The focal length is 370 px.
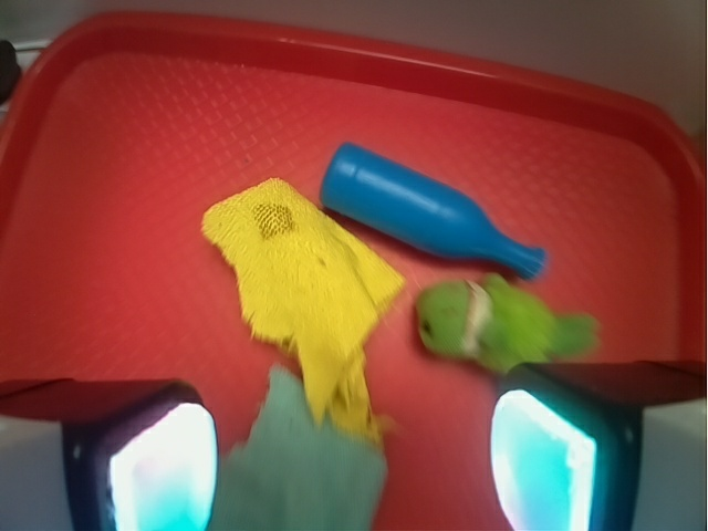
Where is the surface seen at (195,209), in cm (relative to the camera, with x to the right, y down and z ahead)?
(-7.7, -3.4, 19.9)

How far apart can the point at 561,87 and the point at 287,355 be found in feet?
0.718

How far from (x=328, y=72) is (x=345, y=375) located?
17.1cm

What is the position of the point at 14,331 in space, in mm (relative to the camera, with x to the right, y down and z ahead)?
(-174, 33, 183)

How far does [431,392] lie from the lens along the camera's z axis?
18.5cm

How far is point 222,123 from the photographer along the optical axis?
0.208 m

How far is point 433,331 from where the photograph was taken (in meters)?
0.173

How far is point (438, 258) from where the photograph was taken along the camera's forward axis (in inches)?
7.72

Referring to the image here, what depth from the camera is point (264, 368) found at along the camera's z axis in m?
0.185

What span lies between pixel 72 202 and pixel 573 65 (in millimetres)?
299

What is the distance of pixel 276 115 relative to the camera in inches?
8.24

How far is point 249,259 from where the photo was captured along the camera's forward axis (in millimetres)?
186

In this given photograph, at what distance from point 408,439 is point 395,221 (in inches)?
4.30

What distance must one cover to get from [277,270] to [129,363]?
0.091 meters

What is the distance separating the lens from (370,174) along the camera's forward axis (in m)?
0.177

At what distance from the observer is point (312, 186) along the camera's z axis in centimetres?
20.3

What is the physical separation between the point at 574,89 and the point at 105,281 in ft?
0.947

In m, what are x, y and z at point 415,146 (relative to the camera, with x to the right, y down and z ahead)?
(0.046, -0.071, 0.209)
